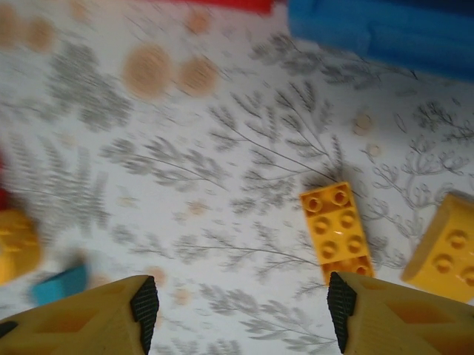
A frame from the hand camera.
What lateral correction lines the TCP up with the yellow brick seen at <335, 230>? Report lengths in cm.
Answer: right by 6.0 centimeters
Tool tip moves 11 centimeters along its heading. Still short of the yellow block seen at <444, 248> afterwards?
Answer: no
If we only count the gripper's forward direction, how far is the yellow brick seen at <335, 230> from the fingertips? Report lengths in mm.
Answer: ~79 millimeters
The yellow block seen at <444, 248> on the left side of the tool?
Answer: no
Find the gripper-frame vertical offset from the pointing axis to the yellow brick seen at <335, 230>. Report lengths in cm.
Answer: down by 3.4 centimeters
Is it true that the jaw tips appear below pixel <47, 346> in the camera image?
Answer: no
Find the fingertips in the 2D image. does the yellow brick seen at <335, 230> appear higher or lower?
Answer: higher
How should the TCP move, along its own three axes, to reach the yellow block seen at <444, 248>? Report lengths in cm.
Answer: right by 11.9 centimeters, down by 3.6 centimeters, forward by 6.3 centimeters
